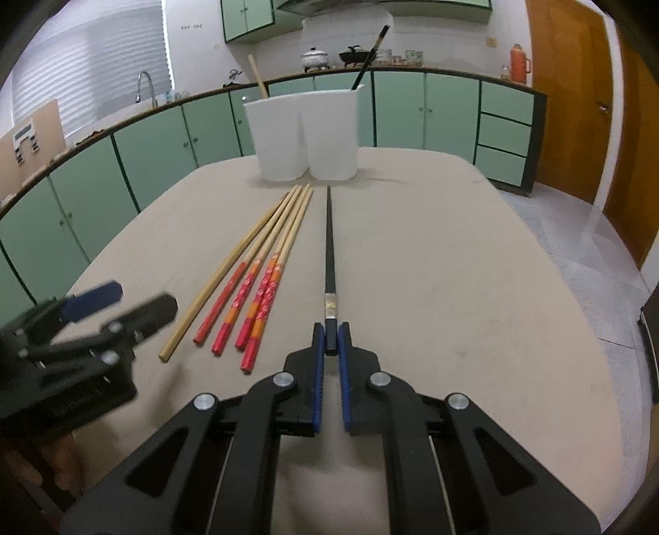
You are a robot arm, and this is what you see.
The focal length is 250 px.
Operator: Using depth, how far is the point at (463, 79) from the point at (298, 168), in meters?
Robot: 1.527 meters
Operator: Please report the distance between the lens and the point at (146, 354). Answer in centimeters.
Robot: 13.8 centimeters
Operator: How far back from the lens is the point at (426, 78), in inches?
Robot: 46.2 inches
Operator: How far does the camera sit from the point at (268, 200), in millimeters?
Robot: 295 millimeters
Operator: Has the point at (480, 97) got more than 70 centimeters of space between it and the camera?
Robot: Yep
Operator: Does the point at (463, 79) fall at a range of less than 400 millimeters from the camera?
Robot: Nope
